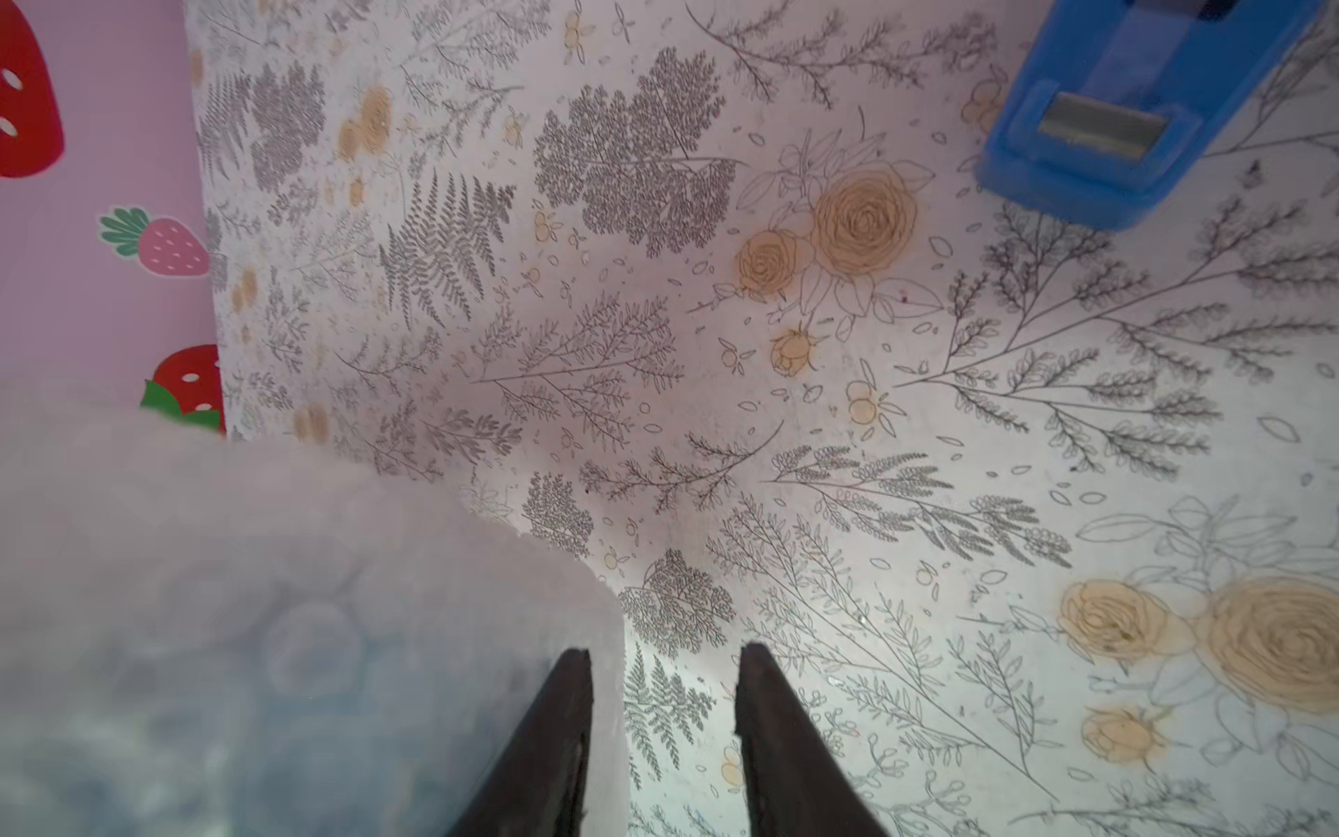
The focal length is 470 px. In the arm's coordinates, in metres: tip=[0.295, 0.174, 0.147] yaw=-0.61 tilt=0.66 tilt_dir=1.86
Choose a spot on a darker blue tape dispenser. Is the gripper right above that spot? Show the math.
Darker blue tape dispenser: at (1130, 124)
Where the gripper would land: (820, 512)
Error right in the image ≈ 0.083 m
Error up in the image ≈ 0.117 m
Image right, in the arm's axes = (cos(yaw), sin(yaw)) = (cos(-0.61), sin(-0.61)) = (0.820, -0.573)
Image up, in the arm's axes = (-sin(yaw), cos(yaw)) = (0.573, 0.820)
Move = error right × image right + error up × image up = 0.083 × (0.820, -0.573) + 0.117 × (0.573, 0.820) = (0.135, 0.048) m
Target = tip + move = (0.295, 0.174) + (0.135, 0.048) = (0.430, 0.222) m
Length of the move = √(0.135² + 0.048²) = 0.143 m
Lined up (within 0.02 m)? 0.143 ≥ 0.02, so no
